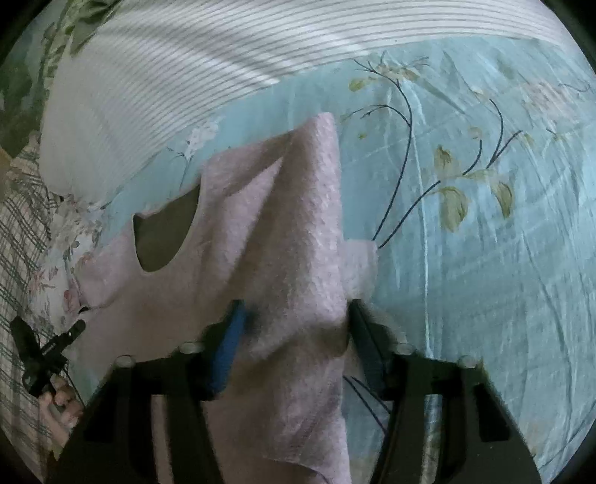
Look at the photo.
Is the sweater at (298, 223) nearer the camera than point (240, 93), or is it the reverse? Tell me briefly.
The sweater at (298, 223) is nearer.

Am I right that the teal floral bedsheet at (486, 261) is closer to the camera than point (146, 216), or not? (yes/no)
yes

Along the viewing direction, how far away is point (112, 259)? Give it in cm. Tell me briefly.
29.4 cm or so.

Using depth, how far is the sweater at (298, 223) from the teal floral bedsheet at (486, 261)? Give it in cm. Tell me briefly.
Straight line: 9.4 cm.

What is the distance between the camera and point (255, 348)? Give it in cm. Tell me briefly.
Close to 10.7 cm.

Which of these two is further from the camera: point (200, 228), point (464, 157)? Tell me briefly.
I'd go with point (200, 228).

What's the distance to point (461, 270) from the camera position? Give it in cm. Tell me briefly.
It's roughly 8.5 cm from the lens.

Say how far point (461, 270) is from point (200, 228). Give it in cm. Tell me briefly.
About 19.9 cm apart.

